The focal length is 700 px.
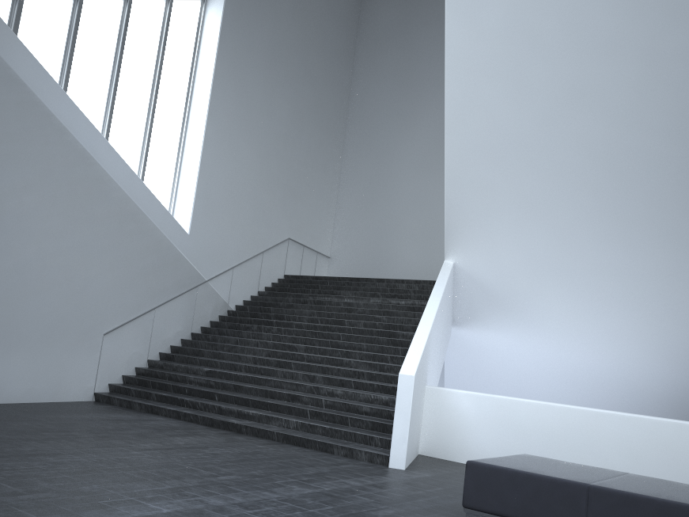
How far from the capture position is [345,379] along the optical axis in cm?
1226

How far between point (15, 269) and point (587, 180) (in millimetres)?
9466

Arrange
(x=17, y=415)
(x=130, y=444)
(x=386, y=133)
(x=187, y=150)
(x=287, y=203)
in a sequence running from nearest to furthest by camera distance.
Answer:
1. (x=130, y=444)
2. (x=17, y=415)
3. (x=187, y=150)
4. (x=287, y=203)
5. (x=386, y=133)

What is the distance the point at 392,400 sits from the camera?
36.8ft

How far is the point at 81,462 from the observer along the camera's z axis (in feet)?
23.9

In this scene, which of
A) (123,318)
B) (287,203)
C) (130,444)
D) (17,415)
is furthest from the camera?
(287,203)

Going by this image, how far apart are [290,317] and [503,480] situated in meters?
10.6

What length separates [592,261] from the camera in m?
12.7

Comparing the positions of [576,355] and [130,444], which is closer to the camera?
[130,444]

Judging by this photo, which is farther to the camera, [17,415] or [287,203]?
[287,203]

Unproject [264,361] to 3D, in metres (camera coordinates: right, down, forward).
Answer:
(-1.58, 2.04, 13.96)

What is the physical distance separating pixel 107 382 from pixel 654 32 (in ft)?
36.8

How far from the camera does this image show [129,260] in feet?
46.4

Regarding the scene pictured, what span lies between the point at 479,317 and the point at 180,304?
22.3 feet

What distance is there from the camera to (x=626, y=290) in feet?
41.3

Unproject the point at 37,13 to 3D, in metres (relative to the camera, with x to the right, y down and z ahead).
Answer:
(-5.33, -4.25, 12.36)

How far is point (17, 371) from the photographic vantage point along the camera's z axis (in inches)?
459

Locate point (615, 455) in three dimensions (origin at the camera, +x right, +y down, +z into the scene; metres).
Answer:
(3.68, 2.67, 9.40)

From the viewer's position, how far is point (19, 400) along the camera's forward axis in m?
11.7

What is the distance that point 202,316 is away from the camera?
16.8 meters

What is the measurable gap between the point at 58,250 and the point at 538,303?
9.27m

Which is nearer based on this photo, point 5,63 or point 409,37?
point 5,63

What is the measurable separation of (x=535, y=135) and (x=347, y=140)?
13490 millimetres
